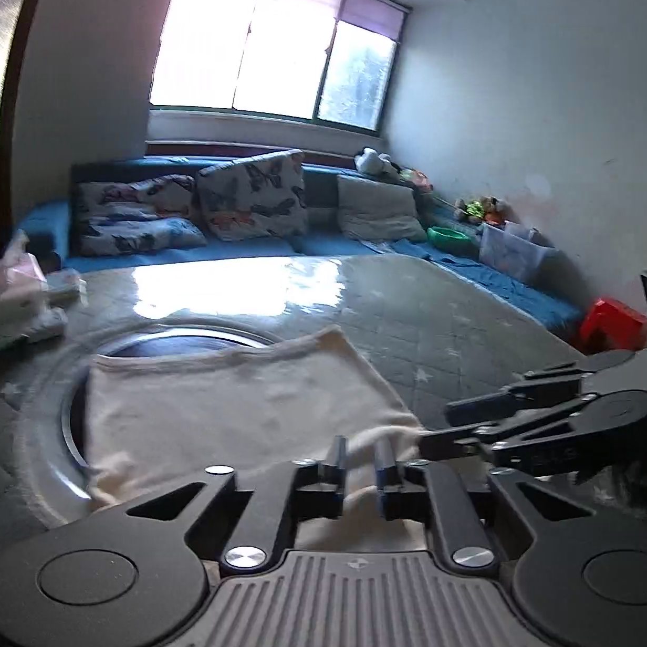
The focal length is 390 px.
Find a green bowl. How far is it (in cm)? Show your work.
Position in the image: (449, 240)
Edge pixels: (427, 234), (469, 246)
Size in the image = √((469 − 427)² + (246 − 234)²) = 44 px
Physical size ≈ 27.9 cm
Depth = focal length × physical size ÷ size in the image = 390 × 27.9 ÷ 44 = 247.3 cm
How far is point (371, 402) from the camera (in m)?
0.38
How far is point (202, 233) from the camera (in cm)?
178.5
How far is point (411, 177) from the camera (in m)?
2.73
